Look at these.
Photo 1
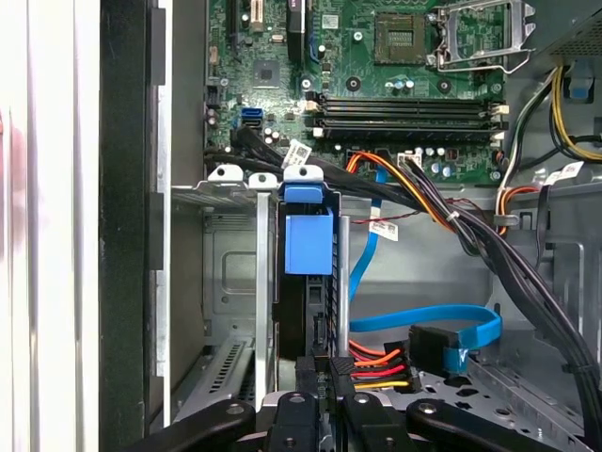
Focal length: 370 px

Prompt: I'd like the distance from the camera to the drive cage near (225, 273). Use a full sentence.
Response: The drive cage near (225, 273) sits 31.9 cm from the camera.

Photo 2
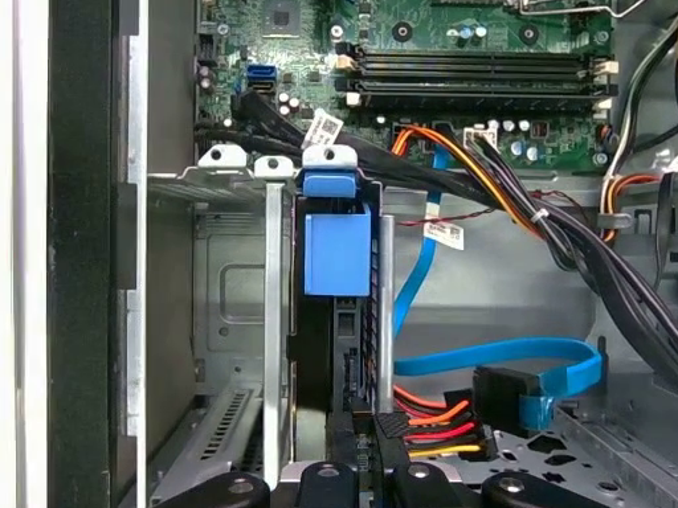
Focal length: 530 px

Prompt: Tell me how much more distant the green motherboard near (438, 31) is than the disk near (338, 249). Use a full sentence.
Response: Behind the disk near (338, 249), at a greater camera distance, sits the green motherboard near (438, 31), by 13.8 cm.

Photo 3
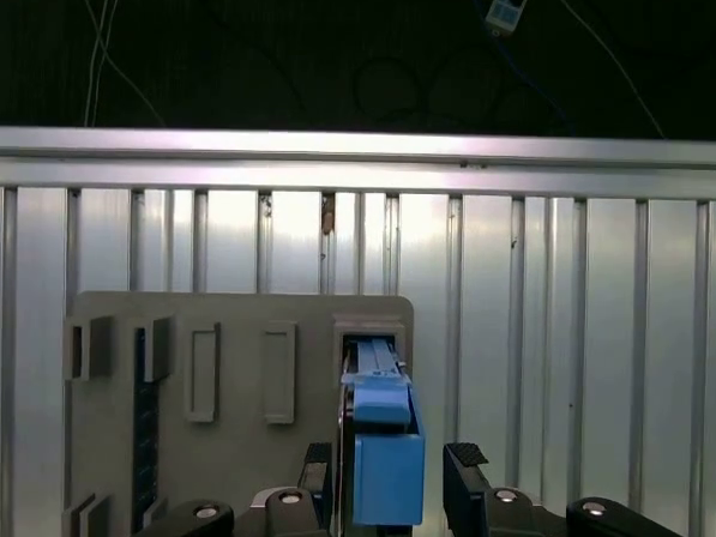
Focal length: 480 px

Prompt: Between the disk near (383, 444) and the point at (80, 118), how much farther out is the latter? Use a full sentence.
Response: The range offset of the point at (80, 118) beyond the disk near (383, 444) is 97.8 cm.

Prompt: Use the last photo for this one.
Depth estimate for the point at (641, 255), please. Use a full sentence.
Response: Measured from the camera, the point at (641, 255) is 30.2 cm away.

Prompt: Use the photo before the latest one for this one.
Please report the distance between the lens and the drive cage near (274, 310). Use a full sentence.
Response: From the lens, the drive cage near (274, 310) is about 17.2 cm away.

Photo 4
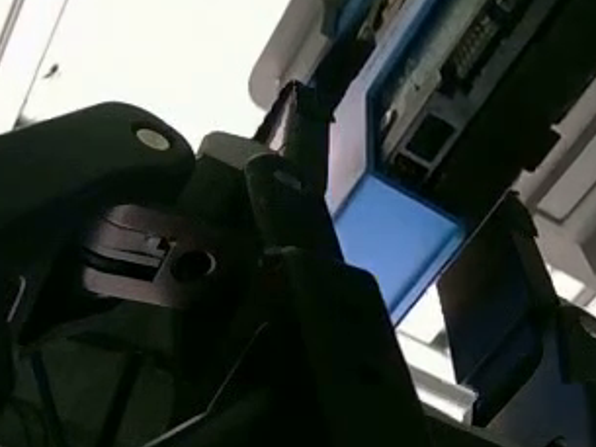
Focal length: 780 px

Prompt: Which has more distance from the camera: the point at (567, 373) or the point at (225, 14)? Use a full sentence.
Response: Of the point at (225, 14) and the point at (567, 373), the one farther from the camera is the point at (225, 14).

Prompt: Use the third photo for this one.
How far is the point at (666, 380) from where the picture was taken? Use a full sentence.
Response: Seen from the camera, the point at (666, 380) lies at a depth of 30.0 cm.

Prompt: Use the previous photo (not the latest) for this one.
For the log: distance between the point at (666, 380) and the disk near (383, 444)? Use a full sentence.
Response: The segment joining the point at (666, 380) and the disk near (383, 444) has a length of 25.1 cm.

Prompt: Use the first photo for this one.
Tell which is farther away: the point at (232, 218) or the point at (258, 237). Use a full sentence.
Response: Of the point at (232, 218) and the point at (258, 237), the one farther from the camera is the point at (232, 218).

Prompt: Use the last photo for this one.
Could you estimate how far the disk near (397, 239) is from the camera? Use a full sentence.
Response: The camera is separated from the disk near (397, 239) by 13.5 cm.

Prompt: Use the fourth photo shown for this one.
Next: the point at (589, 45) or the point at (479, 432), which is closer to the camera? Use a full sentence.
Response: Comparing how far the point at (589, 45) and the point at (479, 432) are from the camera, the nearer is the point at (479, 432).

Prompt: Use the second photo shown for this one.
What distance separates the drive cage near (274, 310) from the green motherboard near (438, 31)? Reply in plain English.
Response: Straight-line distance, the drive cage near (274, 310) to the green motherboard near (438, 31): 21.8 cm.

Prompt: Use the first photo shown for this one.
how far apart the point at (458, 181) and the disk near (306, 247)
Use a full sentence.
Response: The actual distance between the point at (458, 181) and the disk near (306, 247) is close to 20.0 cm.

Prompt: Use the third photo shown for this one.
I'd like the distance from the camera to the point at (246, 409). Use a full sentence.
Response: The camera depth at the point at (246, 409) is 28.7 cm.

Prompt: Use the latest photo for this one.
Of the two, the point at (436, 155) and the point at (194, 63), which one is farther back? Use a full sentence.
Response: Of the point at (436, 155) and the point at (194, 63), the one with the larger depth is the point at (194, 63).

